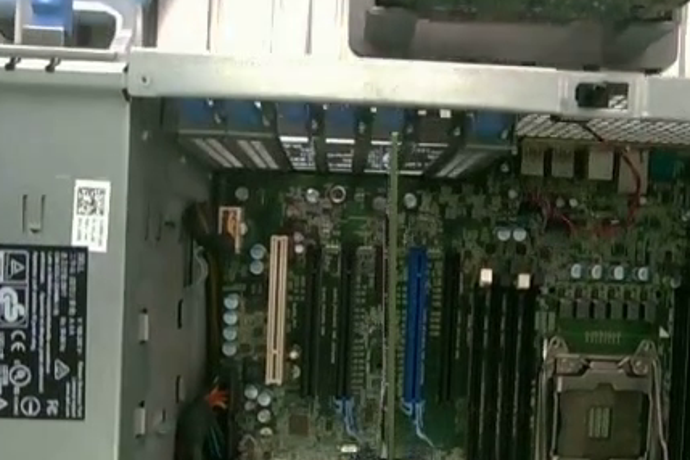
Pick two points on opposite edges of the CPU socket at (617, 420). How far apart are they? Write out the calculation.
True size ~ 7.8 cm
Edge pixels: (536, 420), (661, 420)
Size in pixels = 661 - 536 = 125 px
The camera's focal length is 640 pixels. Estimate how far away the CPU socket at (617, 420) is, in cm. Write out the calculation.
Distance from the camera = focal length * true size / size in pixels = 640 * 7.8 / 125 = 39.9 cm
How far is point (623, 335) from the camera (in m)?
0.39
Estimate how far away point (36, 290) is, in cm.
23.0
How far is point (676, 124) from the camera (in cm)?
24.5
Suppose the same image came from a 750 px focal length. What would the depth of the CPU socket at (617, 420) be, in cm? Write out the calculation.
Distance from the camera = focal length * true size / size in pixels = 750 * 7.8 / 125 = 46.8 cm
